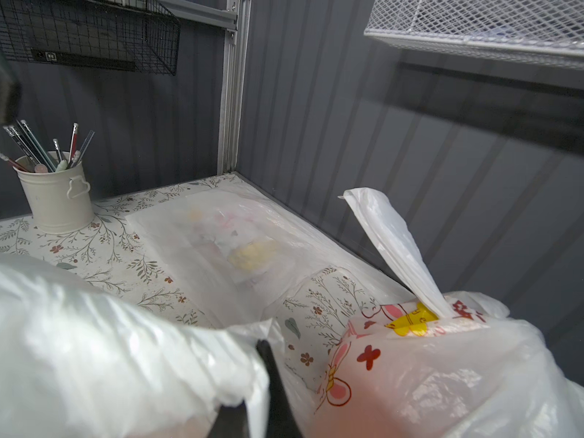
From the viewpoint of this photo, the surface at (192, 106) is 637 mm away.
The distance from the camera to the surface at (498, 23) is 276 mm.
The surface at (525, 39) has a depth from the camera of 252 mm.
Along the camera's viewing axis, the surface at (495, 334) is 220 mm out.
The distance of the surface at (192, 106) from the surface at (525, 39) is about 633 mm.
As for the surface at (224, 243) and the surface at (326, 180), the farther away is the surface at (326, 180).
